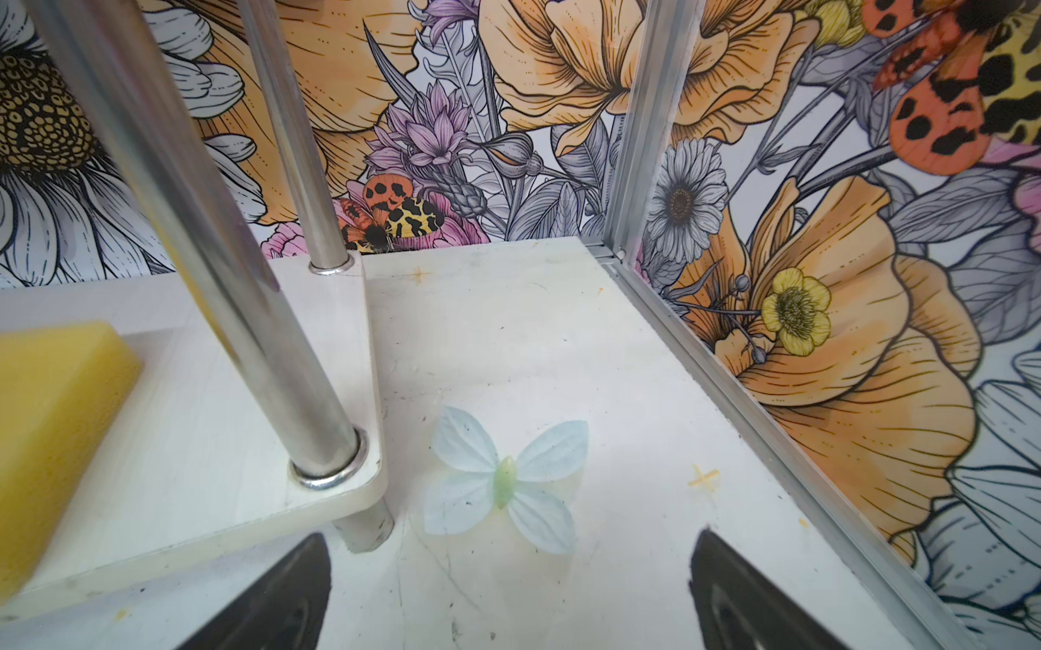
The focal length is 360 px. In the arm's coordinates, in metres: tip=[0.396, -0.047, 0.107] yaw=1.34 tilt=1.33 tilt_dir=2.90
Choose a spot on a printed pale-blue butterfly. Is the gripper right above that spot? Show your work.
Printed pale-blue butterfly: pixel (493, 483)
Going straight down, the gripper lands: below the picture
Offset right in the picture ~ -0.010 m
Offset up in the picture ~ 0.077 m
Picture right, in the arm's axes = (cos(yaw), sin(yaw)) = (cos(1.34), sin(1.34)) = (0.229, 0.973)
Picture up, in the arm's axes = (-sin(yaw), cos(yaw)) = (-0.973, 0.229)
Move = offset right * picture right + offset up * picture up = -0.010 * (0.229, 0.973) + 0.077 * (-0.973, 0.229) = (-0.077, 0.008) m
Goal = tip + move = (0.396, -0.047) + (-0.077, 0.008) = (0.319, -0.039) m
Length of the move = sqrt((-0.077)**2 + 0.008**2) = 0.077 m
Lined up (within 0.02 m)? 0.077 >= 0.02, so no
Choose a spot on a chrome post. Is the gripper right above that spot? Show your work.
Chrome post: pixel (103, 48)
Going straight down, the gripper lands: below the picture
Offset right in the picture ~ -0.075 m
Offset up in the picture ~ 0.041 m
Picture right, in the arm's axes = (cos(yaw), sin(yaw)) = (cos(1.34), sin(1.34)) = (0.229, 0.973)
Picture up, in the arm's axes = (-sin(yaw), cos(yaw)) = (-0.973, 0.229)
Move = offset right * picture right + offset up * picture up = -0.075 * (0.229, 0.973) + 0.041 * (-0.973, 0.229) = (-0.057, -0.064) m
Goal = tip + move = (0.396, -0.047) + (-0.057, -0.064) = (0.339, -0.111) m
Length of the move = sqrt((-0.057)**2 + (-0.064)**2) = 0.086 m
Lined up (within 0.02 m)? 0.086 >= 0.02, so no
